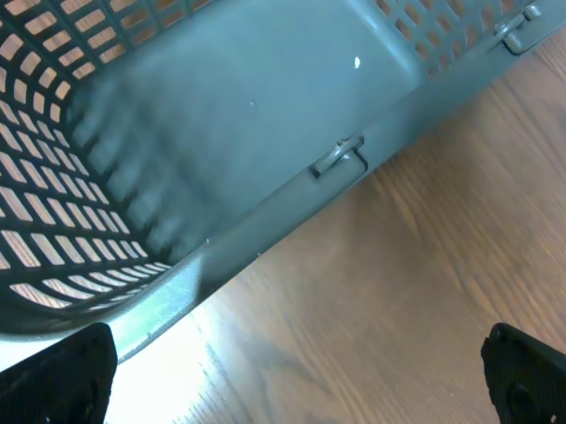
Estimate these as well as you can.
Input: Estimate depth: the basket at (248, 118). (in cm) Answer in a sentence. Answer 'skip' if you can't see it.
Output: Measured from the camera, the basket at (248, 118) is 44.5 cm away.
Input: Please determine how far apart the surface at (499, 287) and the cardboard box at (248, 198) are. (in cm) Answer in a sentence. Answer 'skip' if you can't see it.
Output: skip
